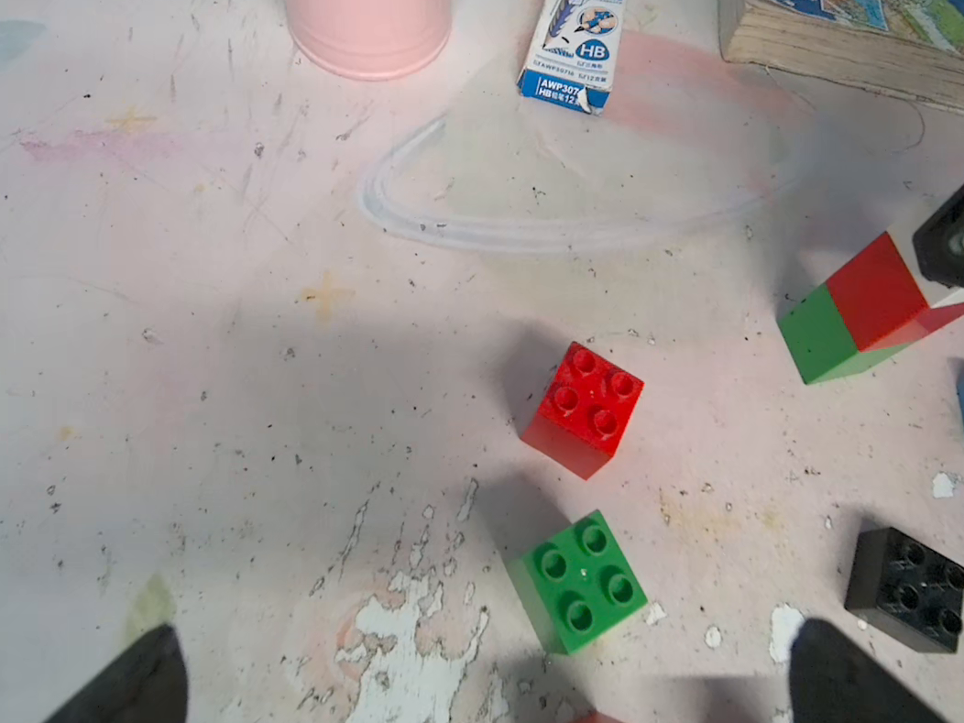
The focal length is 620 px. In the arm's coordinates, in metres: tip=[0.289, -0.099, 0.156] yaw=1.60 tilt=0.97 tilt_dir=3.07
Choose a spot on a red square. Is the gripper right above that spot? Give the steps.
Red square: at (576, 428)
Where the gripper would land: (427, 634)
Gap right in the picture ≈ 0.050 m
Gap up in the picture ≈ 0.064 m
Picture right, in the arm's axes = (cos(yaw), sin(yaw)) = (cos(1.60), sin(1.60)) = (-0.029, 1.000)
Picture up, in the arm's axes = (-sin(yaw), cos(yaw)) = (-1.000, -0.029)
Move = gap right × picture right + gap up × picture up = 0.050 × (-0.029, 1.000) + 0.064 × (-1.000, -0.029) = (-0.065, 0.048) m
New position = tip + move = (0.289, -0.099) + (-0.065, 0.048) = (0.224, -0.051) m
Distance to move = √((-0.065)² + 0.048²) = 0.081 m
Lined up (within 0.02 m)? 0.081 ≥ 0.02, so no
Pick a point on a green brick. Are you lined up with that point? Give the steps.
Green brick: at (576, 584)
Where the gripper would land: (427, 634)
Gap right in the picture ≈ 0.046 m
Gap up in the picture ≈ 0.014 m
Picture right, in the arm's axes = (cos(yaw), sin(yaw)) = (cos(1.60), sin(1.60)) = (-0.029, 1.000)
Picture up, in the arm's axes = (-sin(yaw), cos(yaw)) = (-1.000, -0.029)
Move = gap right × picture right + gap up × picture up = 0.046 × (-0.029, 1.000) + 0.014 × (-1.000, -0.029) = (-0.015, 0.046) m
New position = tip + move = (0.289, -0.099) + (-0.015, 0.046) = (0.274, -0.053) m
Distance to move = √((-0.015)² + 0.046²) = 0.048 m
Lined up (within 0.02 m)? 0.048 ≥ 0.02, so no
